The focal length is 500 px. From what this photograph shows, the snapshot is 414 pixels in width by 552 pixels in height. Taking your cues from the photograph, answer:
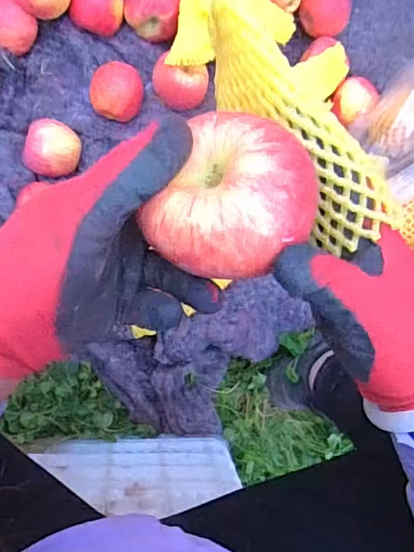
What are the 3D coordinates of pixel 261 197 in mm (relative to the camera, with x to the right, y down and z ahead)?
(24, -35, 223)

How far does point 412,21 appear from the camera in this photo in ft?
2.73

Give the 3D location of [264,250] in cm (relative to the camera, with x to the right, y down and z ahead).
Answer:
(2.6, -1.2, 23.2)

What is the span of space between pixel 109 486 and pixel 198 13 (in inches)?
24.97

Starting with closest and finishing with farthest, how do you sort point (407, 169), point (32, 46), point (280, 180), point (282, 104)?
point (280, 180) → point (282, 104) → point (407, 169) → point (32, 46)

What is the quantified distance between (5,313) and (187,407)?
0.59 metres

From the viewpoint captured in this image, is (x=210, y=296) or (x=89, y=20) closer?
(x=210, y=296)

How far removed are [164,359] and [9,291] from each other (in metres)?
0.55

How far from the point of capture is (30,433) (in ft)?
2.48

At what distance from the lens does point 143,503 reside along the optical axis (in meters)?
0.61

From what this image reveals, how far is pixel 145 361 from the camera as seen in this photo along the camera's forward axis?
787 mm

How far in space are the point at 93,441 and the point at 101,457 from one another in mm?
66

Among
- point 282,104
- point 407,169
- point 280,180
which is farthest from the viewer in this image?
point 407,169

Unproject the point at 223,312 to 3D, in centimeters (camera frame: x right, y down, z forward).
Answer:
(2.4, 5.5, 73.9)

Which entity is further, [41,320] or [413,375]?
[413,375]

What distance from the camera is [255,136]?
234mm

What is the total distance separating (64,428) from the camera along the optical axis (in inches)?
30.49

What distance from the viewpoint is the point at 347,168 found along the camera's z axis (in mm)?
260

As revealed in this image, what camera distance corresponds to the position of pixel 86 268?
0.751 ft

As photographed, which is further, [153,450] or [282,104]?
[153,450]

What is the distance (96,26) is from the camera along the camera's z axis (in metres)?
0.75

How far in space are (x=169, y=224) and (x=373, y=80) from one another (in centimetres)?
73.7

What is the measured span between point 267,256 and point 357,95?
2.124 ft
